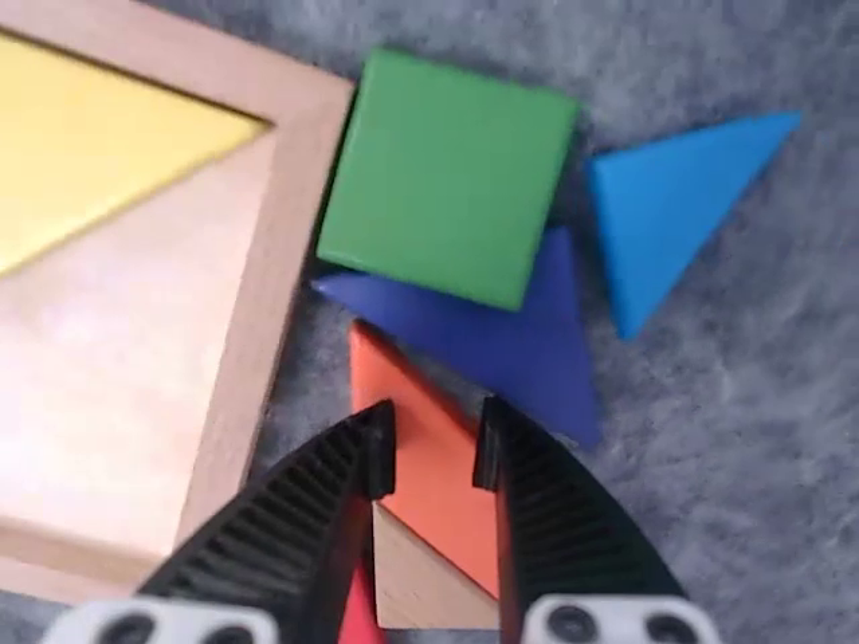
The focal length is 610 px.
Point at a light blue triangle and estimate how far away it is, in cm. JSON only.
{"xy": [665, 201], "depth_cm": 10.3}
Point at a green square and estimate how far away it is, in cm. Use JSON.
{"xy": [450, 176], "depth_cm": 9.7}
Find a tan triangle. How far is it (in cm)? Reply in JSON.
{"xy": [423, 584], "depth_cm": 13.9}
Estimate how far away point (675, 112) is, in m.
0.11
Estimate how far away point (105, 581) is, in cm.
13.3
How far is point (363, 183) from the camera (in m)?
0.10
